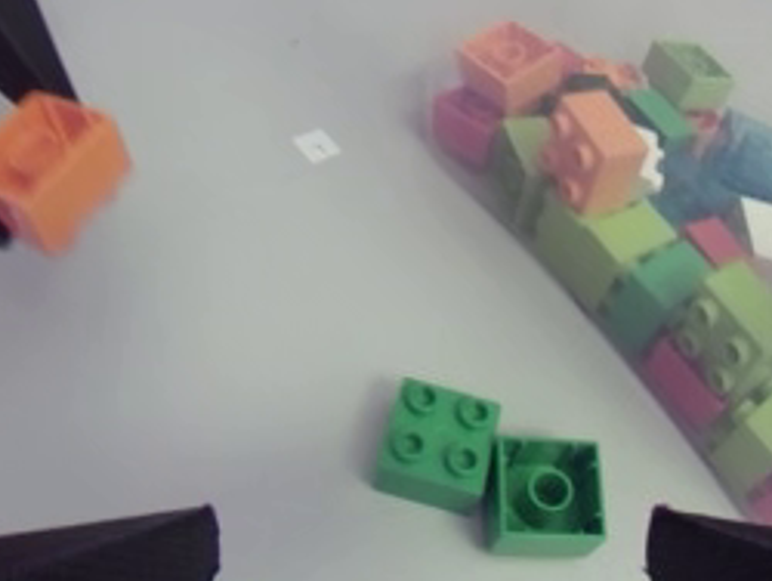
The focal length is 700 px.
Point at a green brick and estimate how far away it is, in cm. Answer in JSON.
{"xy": [430, 468], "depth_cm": 20.2}
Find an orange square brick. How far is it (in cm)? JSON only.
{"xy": [47, 168], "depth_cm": 14.3}
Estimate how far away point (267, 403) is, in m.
0.224
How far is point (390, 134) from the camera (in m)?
0.305
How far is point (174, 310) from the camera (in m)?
0.238
